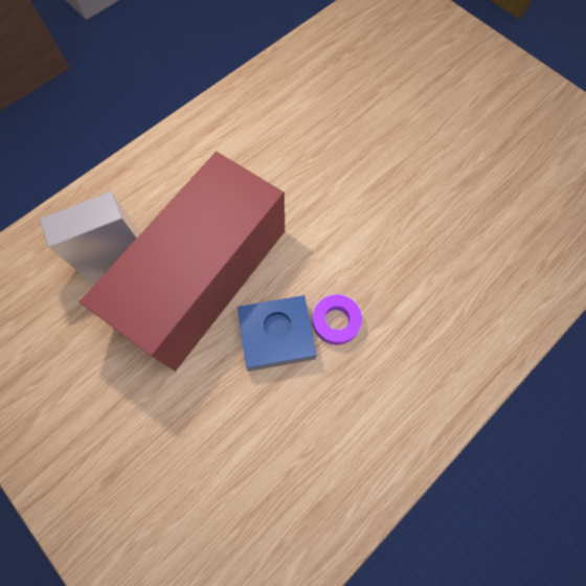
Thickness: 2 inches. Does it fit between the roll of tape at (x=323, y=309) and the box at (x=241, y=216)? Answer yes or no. yes
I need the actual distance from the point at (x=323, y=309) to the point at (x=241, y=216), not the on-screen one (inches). 6
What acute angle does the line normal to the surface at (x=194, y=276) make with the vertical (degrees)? 0
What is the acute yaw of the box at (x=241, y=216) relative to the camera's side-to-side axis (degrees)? 55
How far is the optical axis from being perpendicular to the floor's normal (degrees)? 70
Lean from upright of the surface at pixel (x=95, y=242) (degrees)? 0
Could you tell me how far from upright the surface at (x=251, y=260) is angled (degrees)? 0
